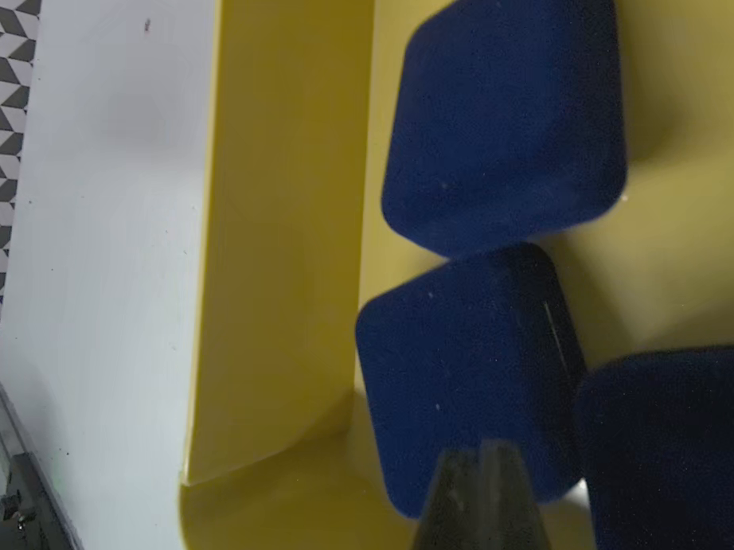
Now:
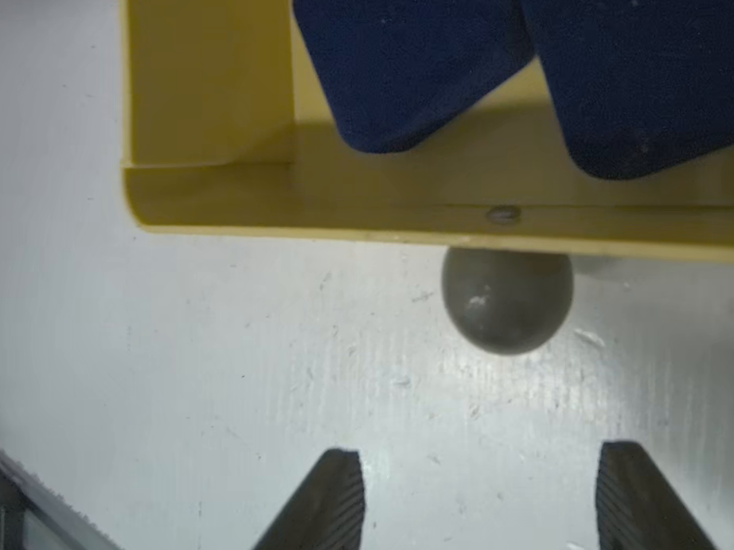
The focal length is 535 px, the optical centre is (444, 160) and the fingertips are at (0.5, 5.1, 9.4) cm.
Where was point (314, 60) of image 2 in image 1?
[369, 397]
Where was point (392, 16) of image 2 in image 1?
[446, 406]
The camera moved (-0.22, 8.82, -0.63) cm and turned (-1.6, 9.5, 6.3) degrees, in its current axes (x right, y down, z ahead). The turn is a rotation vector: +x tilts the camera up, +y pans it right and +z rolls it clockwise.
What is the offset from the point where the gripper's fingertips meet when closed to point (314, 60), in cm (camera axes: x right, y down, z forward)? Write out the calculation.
In image 1: (369, 397)
Lens distortion: small
Without the rotation = (369, 397) rotated by (1.6, -9.5, -6.3) degrees = (304, 399)
Shift in y = 399 − 60 = 339 px
Pixels from centre = 399 − 160 = 239 px
Depth = (focal length × move down − pixels from centre × move ahead) ÷ shift = (535 × 8.82 − 239 × (-0.63)) ÷ 339 = (4718.7 − (-150.57)) ÷ 339 = 4869.27 ÷ 339 = 14.4 cm
Right of the camera ≈ -3.5 cm
Down from the camera ≈ -2.5 cm
From the fingertips = (right, down, depth) − fingertips = (-3.5, -2.5, 14.4) − (0.5, 5.1, 9.4) = (-4.0, -7.6, 5.0) cm
Would the fingertips close on that exact spot? no
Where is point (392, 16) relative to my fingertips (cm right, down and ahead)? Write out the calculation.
In image 1: (446, 406)
Lens distortion: small
Without the rotation = (446, 406) rotated by (1.6, -9.5, -6.3) degrees = (384, 393)
Shift in y = 393 − 16 = 377 px
Pixels from centre = 393 − 160 = 233 px
Depth = (focal length × move down − pixels from centre × move ahead) ÷ shift = (535 × 8.82 − 233 × (-0.63)) ÷ 377 = (4718.7 − (-146.79)) ÷ 377 = 4865.49 ÷ 377 = 12.9 cm
Right of the camera ≈ -1.3 cm
Down from the camera ≈ -3.3 cm
From the fingertips = (right, down, depth) − fingertips = (-1.3, -3.3, 12.9) − (0.5, 5.1, 9.4) = (-1.8, -8.4, 3.5) cm
Would the fingertips close on that exact spot? no
